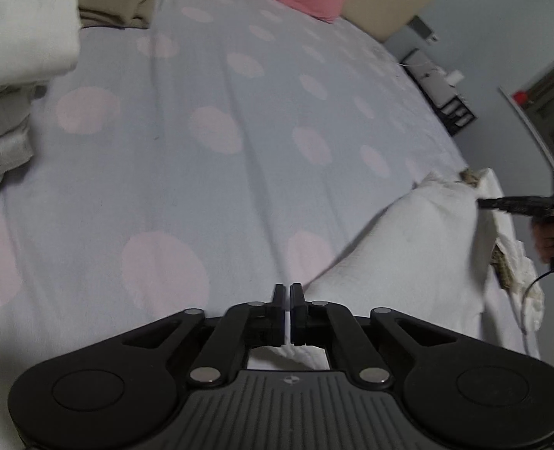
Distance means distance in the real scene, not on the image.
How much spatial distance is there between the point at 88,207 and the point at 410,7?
1696 mm

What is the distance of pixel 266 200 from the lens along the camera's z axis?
0.29m

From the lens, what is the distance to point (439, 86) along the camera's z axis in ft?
4.41

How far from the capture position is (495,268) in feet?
1.97

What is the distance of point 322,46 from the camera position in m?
0.68

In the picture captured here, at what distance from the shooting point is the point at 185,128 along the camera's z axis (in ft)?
0.93

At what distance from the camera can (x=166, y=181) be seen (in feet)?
0.79

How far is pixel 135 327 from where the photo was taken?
0.17 meters

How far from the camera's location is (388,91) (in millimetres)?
787

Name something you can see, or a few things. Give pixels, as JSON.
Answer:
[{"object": "white textured garment", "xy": [412, 242]}]

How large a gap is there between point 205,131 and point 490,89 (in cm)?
199.2

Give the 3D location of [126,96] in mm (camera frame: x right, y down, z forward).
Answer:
(-166, -139, 259)

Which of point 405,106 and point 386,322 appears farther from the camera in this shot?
point 405,106

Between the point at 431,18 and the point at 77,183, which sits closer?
the point at 77,183

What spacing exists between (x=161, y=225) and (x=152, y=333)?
0.15 metres

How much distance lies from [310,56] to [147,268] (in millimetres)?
598

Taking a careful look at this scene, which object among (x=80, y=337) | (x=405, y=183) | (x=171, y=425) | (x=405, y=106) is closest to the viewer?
(x=171, y=425)

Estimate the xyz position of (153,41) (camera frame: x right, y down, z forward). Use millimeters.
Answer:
(-184, -264, 327)
